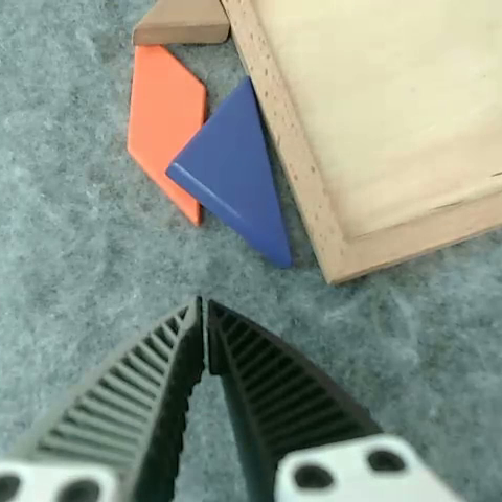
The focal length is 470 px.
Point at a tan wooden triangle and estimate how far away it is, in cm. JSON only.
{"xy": [184, 23], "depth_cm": 15.2}
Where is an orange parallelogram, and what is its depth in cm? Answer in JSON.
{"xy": [165, 119], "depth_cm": 14.9}
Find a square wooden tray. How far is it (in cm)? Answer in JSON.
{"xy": [296, 157], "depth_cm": 13.8}
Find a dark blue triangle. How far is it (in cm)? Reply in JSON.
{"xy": [236, 173], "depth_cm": 13.7}
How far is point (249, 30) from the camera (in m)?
0.145
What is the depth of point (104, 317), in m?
0.139
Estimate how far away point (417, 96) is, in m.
0.142
